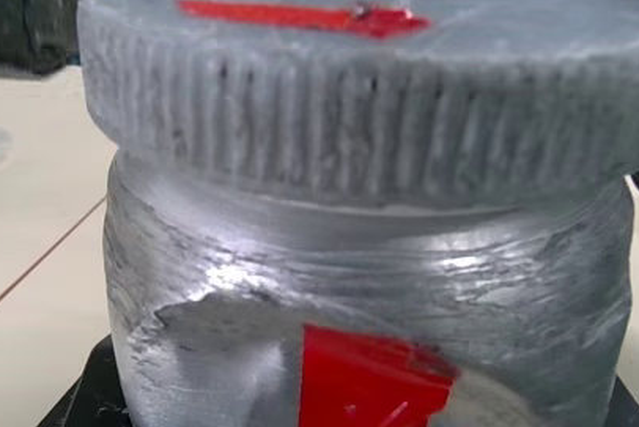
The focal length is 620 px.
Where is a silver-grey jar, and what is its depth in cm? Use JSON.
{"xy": [370, 235], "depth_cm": 5.0}
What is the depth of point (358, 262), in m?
0.051
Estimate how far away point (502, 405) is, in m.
0.054
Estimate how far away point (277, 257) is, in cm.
5.2
